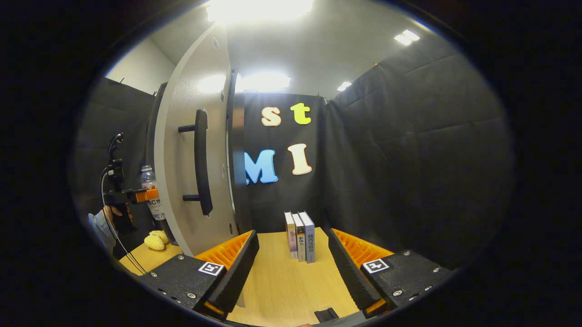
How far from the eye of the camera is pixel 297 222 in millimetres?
546

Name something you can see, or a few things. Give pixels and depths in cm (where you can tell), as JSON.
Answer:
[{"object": "door", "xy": [179, 167], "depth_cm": 13.8}, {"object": "bottle", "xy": [157, 209]}, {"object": "wooden table", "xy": [282, 286]}]

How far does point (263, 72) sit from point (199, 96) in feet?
8.44

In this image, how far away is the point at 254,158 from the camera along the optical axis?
3.588 feet

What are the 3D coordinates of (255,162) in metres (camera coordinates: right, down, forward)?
(-0.283, -0.036, 1.089)

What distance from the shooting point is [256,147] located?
111.1cm

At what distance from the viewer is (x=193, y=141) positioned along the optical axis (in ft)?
0.60

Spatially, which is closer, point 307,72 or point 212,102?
point 212,102

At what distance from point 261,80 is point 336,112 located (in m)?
2.00

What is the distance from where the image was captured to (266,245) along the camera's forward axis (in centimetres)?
68.1

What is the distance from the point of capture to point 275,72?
2.06m

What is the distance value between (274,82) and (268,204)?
2540 millimetres

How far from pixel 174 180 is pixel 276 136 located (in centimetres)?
108.1

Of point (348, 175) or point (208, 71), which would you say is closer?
point (208, 71)

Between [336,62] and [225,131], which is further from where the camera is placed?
[336,62]

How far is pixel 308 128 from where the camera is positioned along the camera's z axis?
1.23 m

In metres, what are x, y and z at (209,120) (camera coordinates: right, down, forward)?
(-0.179, -0.114, 0.260)

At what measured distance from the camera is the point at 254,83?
7.571 feet
